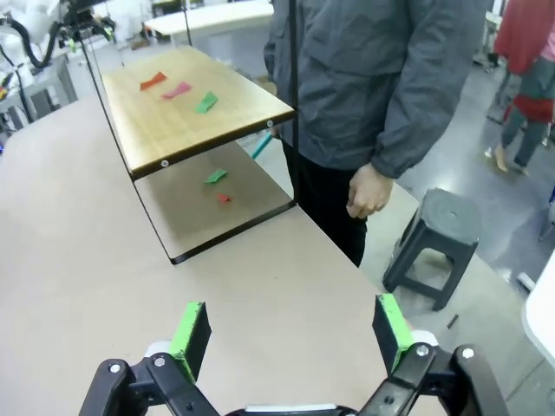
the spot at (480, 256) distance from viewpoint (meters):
1.33
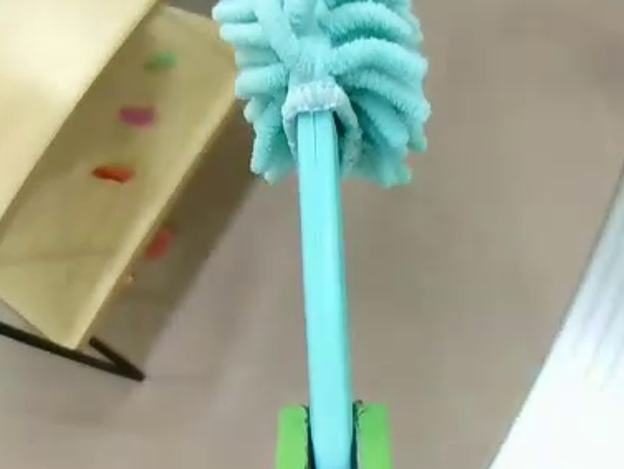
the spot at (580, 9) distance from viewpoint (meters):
0.78
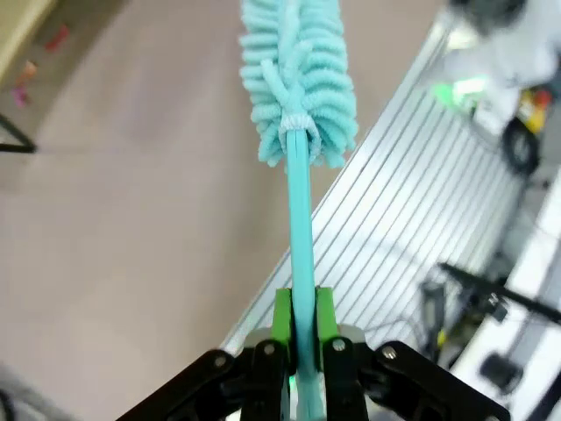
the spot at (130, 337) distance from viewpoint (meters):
0.42
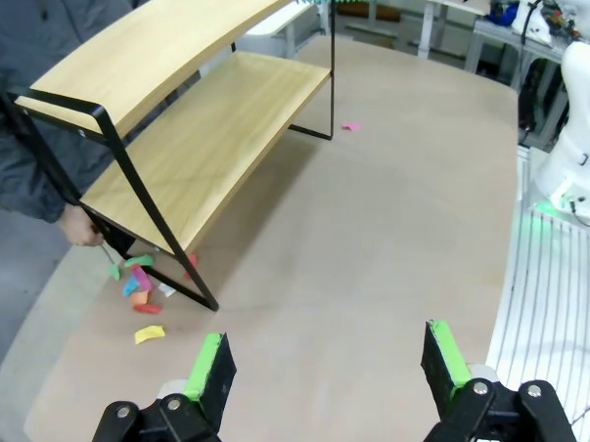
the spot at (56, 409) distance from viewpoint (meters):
0.41
